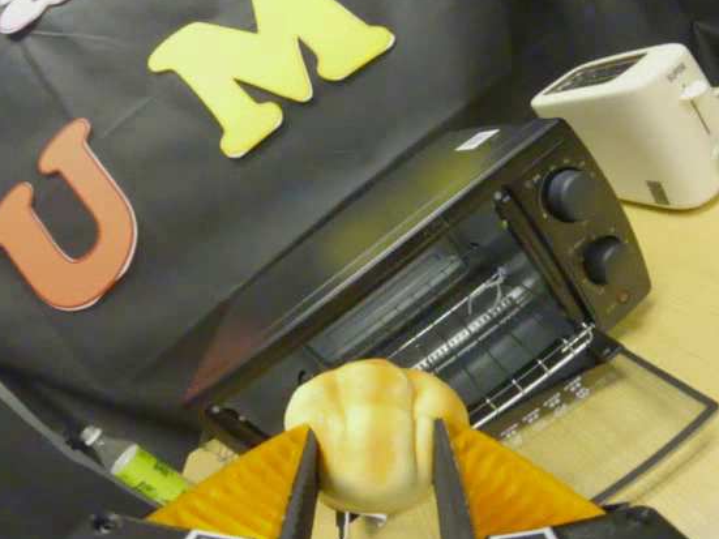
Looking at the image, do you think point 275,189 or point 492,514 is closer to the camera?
point 492,514

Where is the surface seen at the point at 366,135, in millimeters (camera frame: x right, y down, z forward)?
(8, -231, 614)

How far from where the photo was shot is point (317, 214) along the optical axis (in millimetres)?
625

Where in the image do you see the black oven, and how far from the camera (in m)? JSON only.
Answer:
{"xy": [431, 240], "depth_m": 0.239}

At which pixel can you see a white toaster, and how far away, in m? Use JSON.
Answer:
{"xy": [640, 124], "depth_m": 0.298}

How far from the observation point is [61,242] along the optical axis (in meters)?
0.614

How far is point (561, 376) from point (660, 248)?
0.590ft

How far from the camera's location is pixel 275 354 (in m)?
0.243

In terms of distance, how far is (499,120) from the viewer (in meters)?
0.624

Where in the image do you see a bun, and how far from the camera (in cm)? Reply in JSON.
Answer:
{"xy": [372, 430], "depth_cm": 13.1}

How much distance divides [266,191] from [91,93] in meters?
0.415

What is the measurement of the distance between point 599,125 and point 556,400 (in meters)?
0.298

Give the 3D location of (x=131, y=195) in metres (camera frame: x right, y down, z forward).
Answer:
(-0.371, -0.137, 0.614)

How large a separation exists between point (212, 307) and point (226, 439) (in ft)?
1.367

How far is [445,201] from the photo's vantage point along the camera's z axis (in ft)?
0.775

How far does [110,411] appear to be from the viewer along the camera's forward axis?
2.230 ft

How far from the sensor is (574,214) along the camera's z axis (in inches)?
9.32

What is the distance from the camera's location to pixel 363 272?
0.237 meters

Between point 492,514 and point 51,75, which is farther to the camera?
point 51,75

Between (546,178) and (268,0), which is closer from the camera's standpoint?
(546,178)
